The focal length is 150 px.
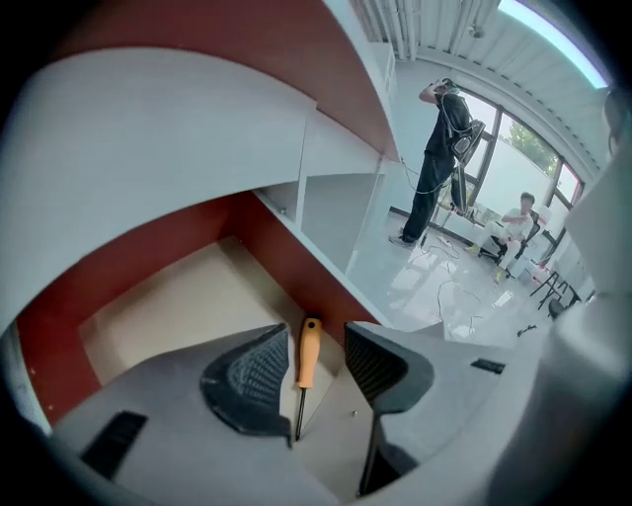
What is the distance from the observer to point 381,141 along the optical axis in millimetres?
262

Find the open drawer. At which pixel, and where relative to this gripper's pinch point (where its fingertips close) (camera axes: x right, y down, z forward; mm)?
[188, 307], offset (-172, 21, 40)

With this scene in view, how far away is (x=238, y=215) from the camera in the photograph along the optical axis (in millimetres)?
208

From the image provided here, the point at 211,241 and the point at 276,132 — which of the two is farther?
the point at 211,241

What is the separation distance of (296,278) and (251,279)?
0.073m

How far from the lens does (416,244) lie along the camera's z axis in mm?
1590

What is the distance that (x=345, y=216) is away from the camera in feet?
2.324

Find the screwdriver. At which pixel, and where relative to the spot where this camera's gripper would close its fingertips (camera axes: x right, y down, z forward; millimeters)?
(308, 355), offset (-17, 80, 56)

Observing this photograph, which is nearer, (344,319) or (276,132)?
(276,132)

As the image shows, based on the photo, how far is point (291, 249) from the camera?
17.6 cm

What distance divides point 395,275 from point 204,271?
4.176 ft

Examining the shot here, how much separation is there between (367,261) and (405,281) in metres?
0.352

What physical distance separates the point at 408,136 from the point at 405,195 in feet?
3.194

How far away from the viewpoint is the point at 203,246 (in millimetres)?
197

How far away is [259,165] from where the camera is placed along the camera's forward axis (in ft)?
0.339

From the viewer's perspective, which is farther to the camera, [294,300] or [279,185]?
[294,300]

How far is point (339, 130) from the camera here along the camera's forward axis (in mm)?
181

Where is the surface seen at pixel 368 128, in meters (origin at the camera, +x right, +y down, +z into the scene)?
(0.080, -0.183, 0.182)

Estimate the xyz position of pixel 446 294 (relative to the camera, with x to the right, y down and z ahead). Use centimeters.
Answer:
(110.4, 37.2, 99.6)
